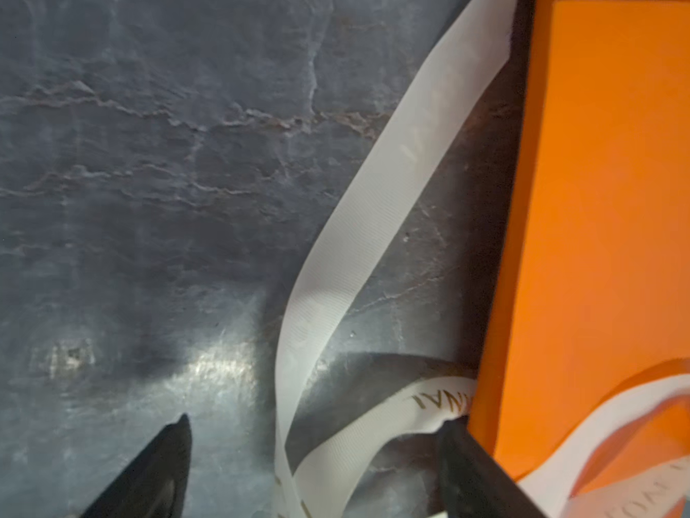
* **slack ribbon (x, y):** <382, 200>
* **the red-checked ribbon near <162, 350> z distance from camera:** not found
